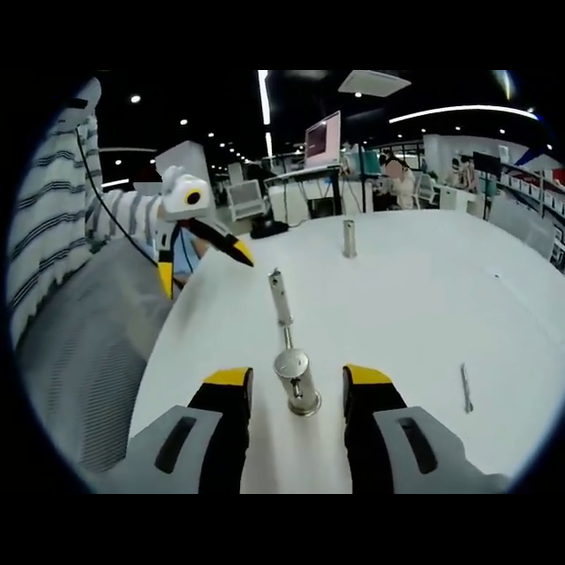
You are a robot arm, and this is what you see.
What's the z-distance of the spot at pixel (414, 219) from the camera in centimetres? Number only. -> 48
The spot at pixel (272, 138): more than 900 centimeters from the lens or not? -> No.
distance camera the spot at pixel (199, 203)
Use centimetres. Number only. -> 24
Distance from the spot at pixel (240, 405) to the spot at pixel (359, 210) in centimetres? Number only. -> 212
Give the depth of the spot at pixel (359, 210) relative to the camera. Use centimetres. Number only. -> 184
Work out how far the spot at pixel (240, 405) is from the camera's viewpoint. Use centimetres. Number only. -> 7
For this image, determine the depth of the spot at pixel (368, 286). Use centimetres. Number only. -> 24
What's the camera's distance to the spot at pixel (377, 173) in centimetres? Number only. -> 144
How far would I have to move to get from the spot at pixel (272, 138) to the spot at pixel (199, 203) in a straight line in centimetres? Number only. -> 553
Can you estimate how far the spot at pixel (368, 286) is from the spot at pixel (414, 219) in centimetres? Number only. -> 43
